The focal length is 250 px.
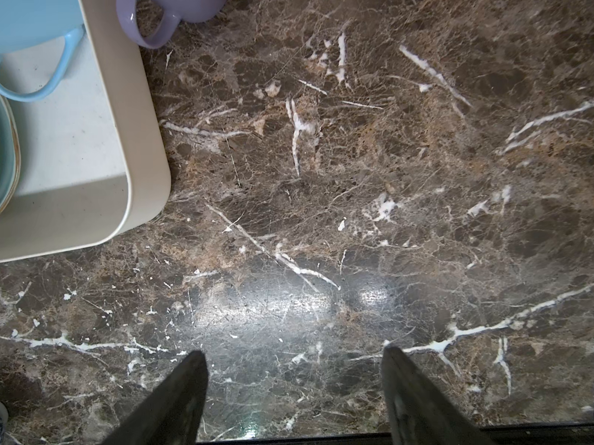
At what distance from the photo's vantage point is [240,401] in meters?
0.321

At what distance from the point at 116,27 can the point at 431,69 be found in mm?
279

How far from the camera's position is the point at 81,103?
0.859ft

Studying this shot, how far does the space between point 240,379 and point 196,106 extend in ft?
0.996

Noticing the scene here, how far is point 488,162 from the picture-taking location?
24.3 centimetres

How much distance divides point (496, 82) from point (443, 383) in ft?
0.995

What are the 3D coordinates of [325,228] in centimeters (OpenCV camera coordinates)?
(3.0, 0.7, 26.9)

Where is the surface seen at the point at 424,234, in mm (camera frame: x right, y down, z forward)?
(133, 11, 261)

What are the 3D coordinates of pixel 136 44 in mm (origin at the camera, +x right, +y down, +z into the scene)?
(-153, -159, 235)

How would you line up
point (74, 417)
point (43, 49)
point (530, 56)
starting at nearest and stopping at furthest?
point (530, 56) → point (43, 49) → point (74, 417)

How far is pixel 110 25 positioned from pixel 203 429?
17.01 inches

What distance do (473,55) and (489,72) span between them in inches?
0.82

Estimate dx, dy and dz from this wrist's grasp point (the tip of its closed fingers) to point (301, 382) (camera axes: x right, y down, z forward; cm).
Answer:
(0.7, 13.5, 21.3)

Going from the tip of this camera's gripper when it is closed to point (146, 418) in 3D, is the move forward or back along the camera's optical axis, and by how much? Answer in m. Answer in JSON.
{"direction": "back", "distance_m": 0.032}

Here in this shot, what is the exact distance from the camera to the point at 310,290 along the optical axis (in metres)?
0.283

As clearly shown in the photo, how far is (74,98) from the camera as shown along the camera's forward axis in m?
0.262

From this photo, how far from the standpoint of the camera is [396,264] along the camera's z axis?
27.0 cm

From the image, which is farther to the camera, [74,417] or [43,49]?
[74,417]

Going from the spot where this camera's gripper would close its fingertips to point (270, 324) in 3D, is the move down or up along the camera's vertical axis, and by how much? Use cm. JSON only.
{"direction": "down", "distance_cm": 6.3}

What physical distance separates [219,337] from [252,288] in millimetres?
75

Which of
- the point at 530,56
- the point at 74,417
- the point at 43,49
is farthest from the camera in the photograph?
the point at 74,417

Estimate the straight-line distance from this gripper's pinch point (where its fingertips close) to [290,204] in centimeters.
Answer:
18.5

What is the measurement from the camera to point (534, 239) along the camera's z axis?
25.3 cm

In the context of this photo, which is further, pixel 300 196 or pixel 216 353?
pixel 216 353

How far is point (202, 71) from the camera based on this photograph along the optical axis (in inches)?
9.78

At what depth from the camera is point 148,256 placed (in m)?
0.292
